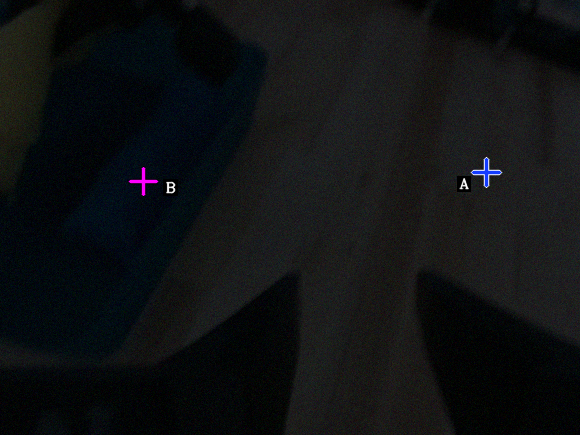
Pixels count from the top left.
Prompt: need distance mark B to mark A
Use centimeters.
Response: 31.4

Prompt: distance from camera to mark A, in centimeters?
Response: 37.7

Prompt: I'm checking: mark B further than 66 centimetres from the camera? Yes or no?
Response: no

